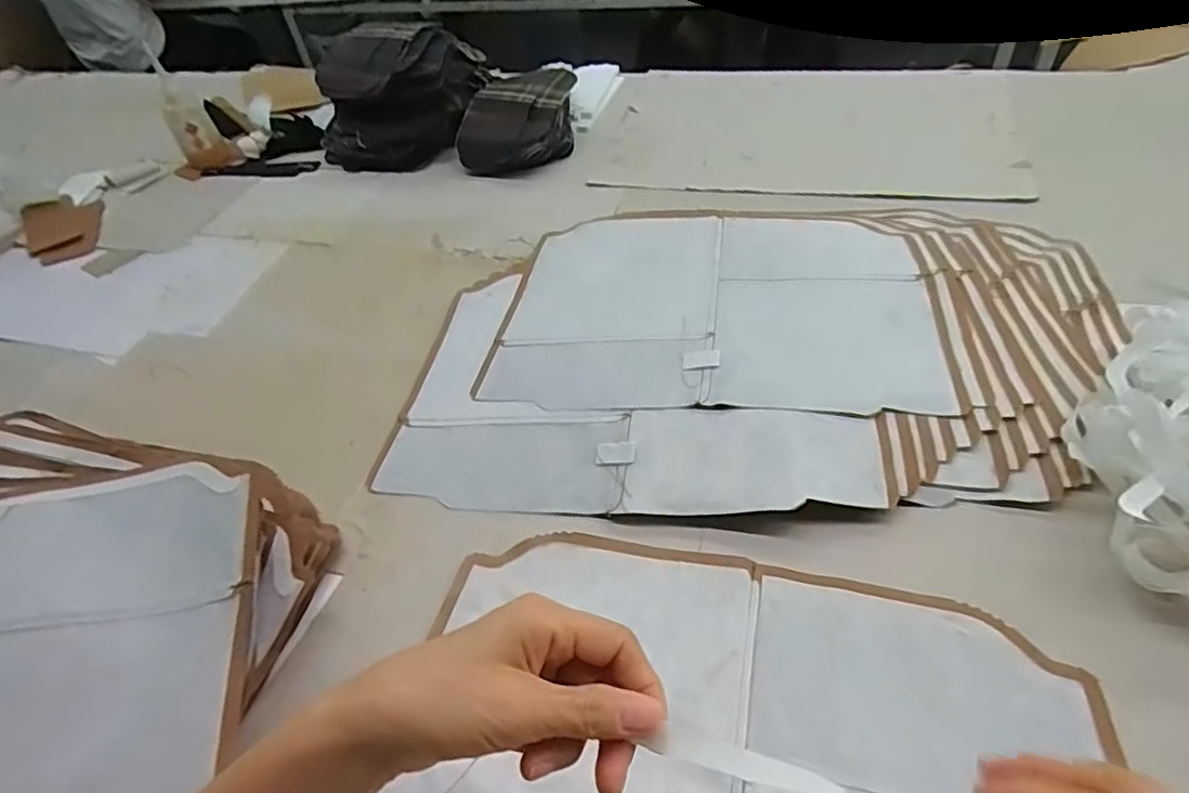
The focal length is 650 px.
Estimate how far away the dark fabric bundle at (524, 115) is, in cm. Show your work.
Edge pixels: (457, 132), (573, 132)
Physical size ≈ 17.1 cm
Size in pixels = 573 - 457 = 116 px
Distance from the camera = focal length * physical size / size in pixels = 650 * 17.1 / 116 = 95.8 cm
